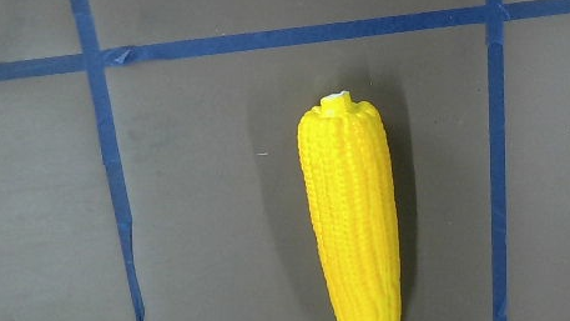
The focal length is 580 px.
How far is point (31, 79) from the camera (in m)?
0.334
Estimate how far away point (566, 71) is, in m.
0.358
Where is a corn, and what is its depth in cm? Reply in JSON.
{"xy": [352, 232], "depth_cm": 32.7}
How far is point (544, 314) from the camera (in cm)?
40.5
